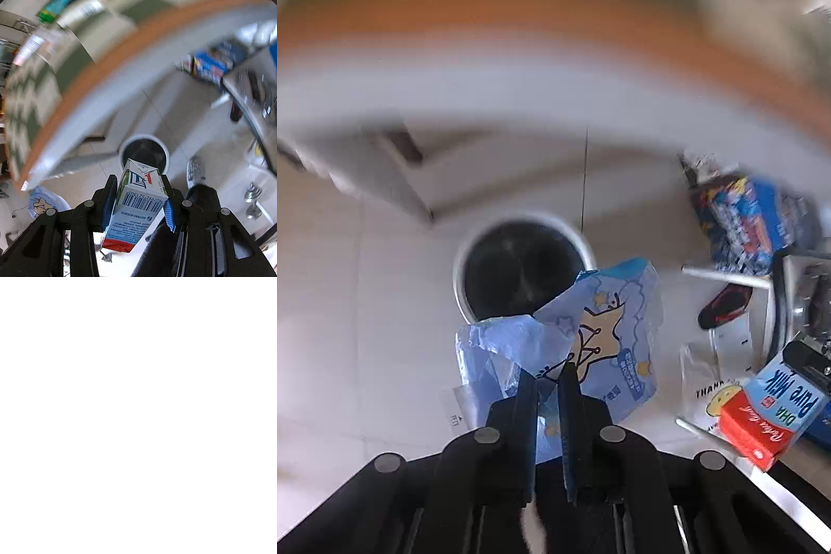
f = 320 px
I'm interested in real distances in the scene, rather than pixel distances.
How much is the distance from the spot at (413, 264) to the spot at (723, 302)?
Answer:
Around 91.1 cm.
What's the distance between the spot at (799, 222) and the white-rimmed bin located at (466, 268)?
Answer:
Around 75.7 cm.
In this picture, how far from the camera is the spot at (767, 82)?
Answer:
Around 8.6 cm.
